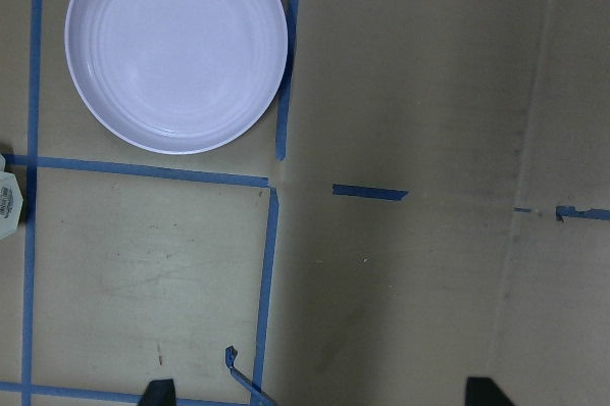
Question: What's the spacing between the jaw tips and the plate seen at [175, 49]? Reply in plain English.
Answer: I'd put it at 369 millimetres.

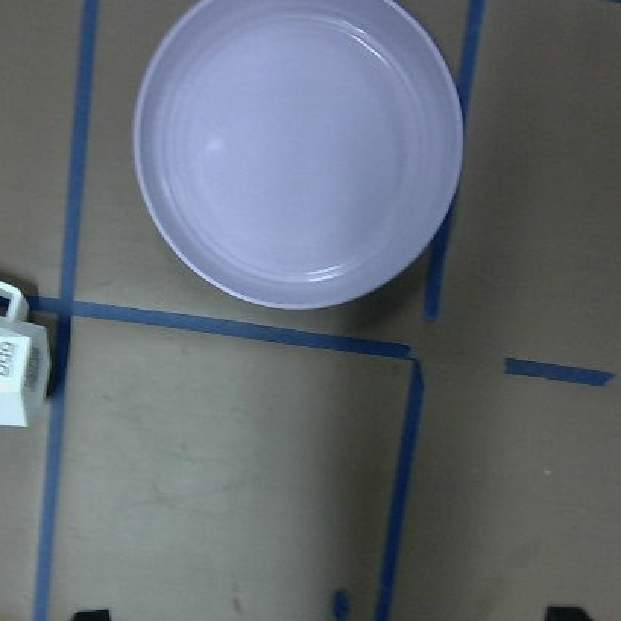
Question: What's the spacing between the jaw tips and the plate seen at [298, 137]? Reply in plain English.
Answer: I'd put it at 347 millimetres.

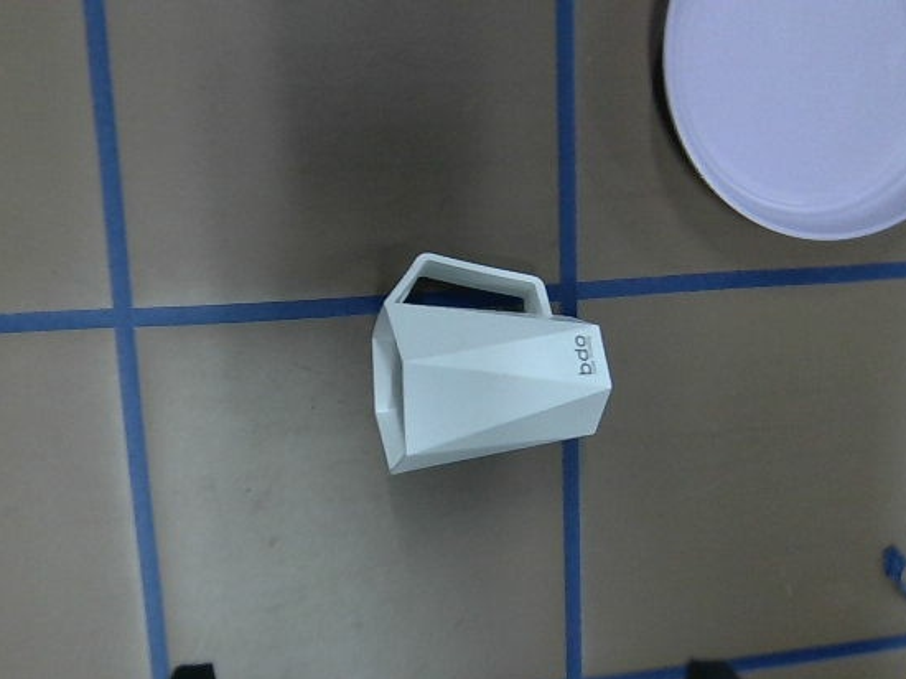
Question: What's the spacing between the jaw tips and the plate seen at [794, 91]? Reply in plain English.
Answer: I'd put it at 402 millimetres.

